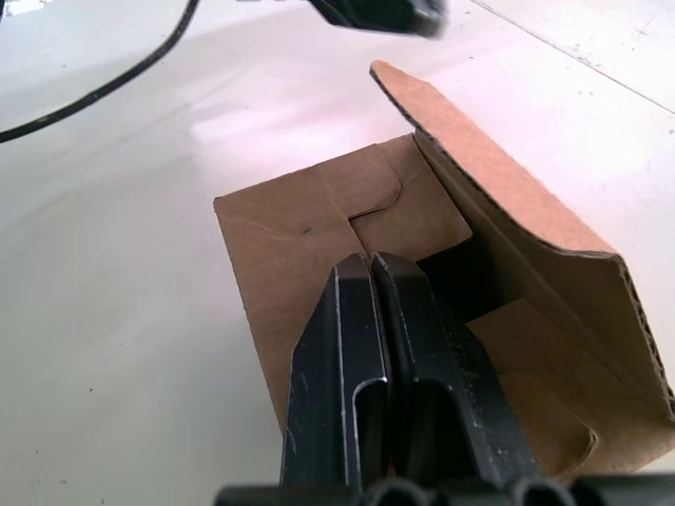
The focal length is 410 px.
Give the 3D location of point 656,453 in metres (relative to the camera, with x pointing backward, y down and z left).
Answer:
(-0.076, 0.038, -0.059)

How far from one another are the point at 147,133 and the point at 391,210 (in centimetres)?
19.7

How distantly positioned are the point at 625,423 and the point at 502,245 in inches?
1.74

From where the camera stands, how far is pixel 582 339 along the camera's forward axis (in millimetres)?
86

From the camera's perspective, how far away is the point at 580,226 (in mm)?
76

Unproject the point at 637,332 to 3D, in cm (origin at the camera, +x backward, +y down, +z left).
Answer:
(-7.3, 1.5, -5.4)

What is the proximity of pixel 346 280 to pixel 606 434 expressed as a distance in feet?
0.190

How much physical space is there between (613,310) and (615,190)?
0.137 m

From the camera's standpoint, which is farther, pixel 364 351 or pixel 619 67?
pixel 619 67

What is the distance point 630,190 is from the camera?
0.597 feet

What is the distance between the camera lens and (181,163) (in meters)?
0.230

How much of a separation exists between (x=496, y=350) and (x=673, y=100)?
0.219 m

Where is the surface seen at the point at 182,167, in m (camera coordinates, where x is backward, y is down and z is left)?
(-0.228, -0.045, 0.085)

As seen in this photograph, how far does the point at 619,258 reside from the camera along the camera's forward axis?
2.67 inches

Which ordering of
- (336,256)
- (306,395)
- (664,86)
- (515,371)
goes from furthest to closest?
(664,86)
(336,256)
(515,371)
(306,395)

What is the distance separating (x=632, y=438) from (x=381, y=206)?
0.250 feet

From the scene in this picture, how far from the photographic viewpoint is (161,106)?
267 mm

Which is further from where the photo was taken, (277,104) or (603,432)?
(277,104)

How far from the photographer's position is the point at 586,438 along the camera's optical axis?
77 millimetres

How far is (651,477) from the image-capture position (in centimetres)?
4.8

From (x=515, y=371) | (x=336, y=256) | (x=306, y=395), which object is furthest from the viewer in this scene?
(x=336, y=256)

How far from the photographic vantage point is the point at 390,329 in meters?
0.070

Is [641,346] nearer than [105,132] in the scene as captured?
Yes
